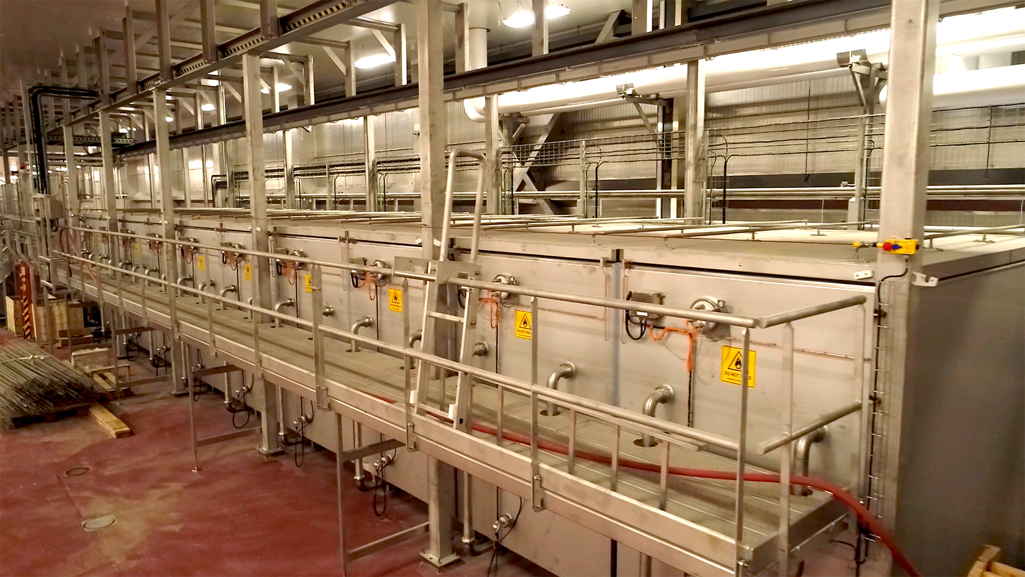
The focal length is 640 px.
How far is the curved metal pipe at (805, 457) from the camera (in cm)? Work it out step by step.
Edge pixels: (819, 427), (801, 495)
Actual size ~ 26.0 cm
Apparent size = sqrt((819 - 801)**2 + (495 - 427)**2) = 70 px
Depth = focal length * actual size / apparent size = 640 * 26.0 / 70 = 237.7 cm
